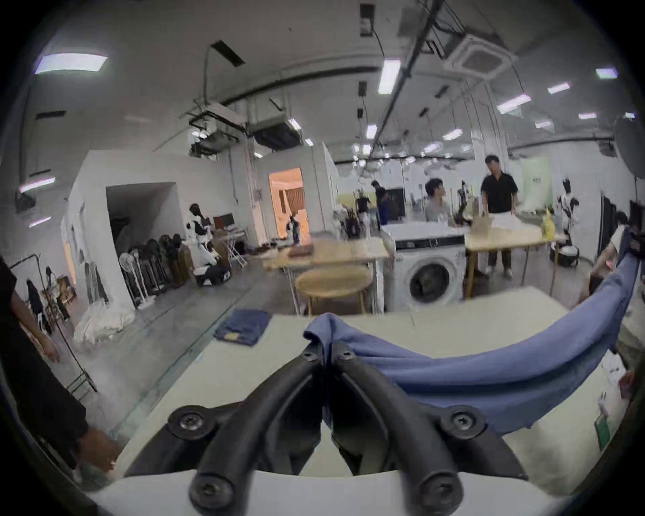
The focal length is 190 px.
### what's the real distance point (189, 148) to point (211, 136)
0.92 metres

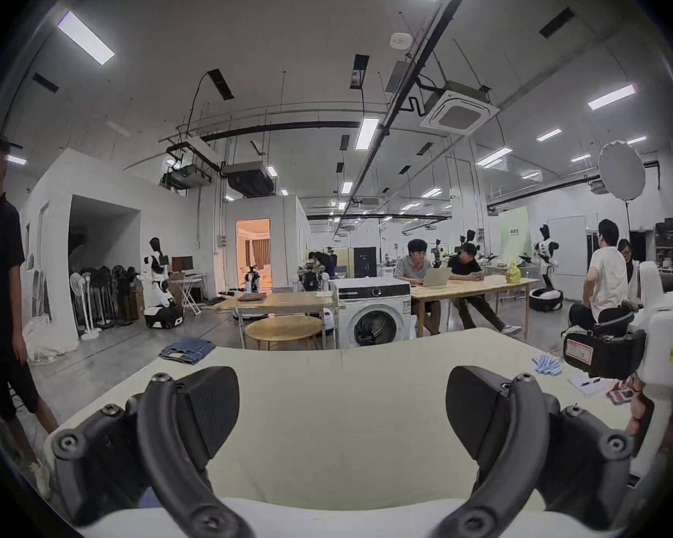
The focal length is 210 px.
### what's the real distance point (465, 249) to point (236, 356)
2.58 metres

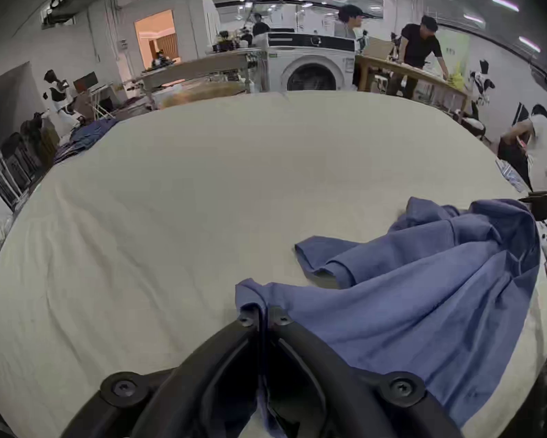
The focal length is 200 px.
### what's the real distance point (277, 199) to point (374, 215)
0.14 metres

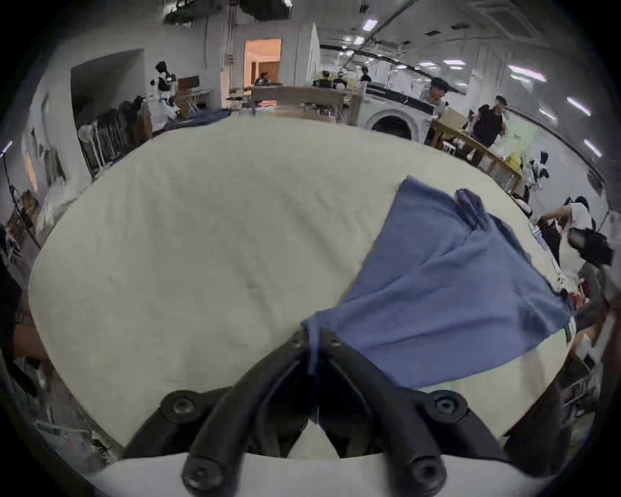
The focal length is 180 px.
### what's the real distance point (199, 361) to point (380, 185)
0.39 metres

